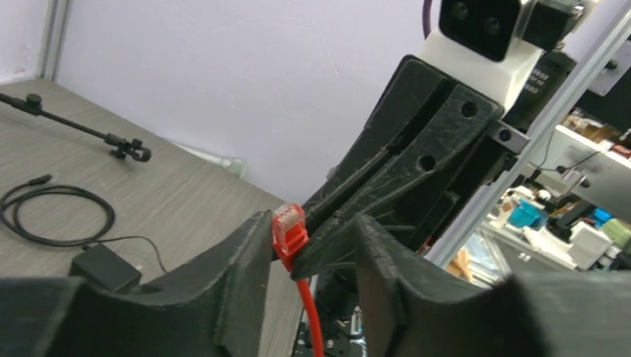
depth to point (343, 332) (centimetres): 58.6
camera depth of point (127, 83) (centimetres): 85.2
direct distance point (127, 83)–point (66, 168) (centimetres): 30.5
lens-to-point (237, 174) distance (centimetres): 87.3
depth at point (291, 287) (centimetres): 63.3
